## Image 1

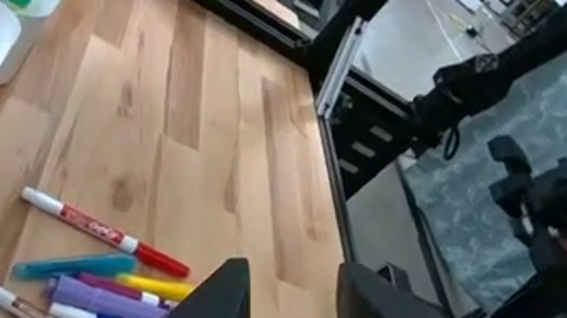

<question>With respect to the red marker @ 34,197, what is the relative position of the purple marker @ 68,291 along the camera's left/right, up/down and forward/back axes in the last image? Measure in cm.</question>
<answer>right 4 centimetres, down 6 centimetres, back 4 centimetres</answer>
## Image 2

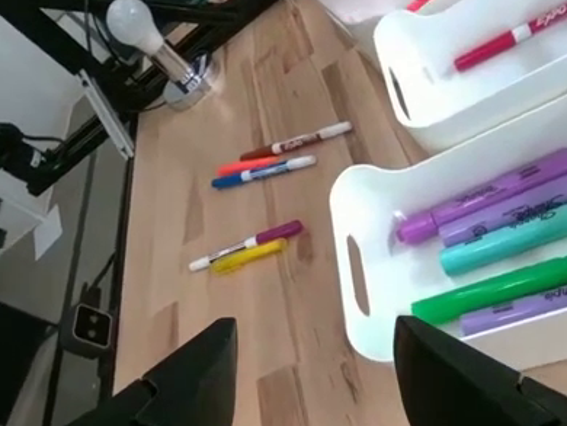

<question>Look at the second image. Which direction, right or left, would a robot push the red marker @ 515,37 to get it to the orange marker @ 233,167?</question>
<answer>left</answer>
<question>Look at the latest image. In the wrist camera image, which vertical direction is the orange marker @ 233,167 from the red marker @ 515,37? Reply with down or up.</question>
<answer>down</answer>
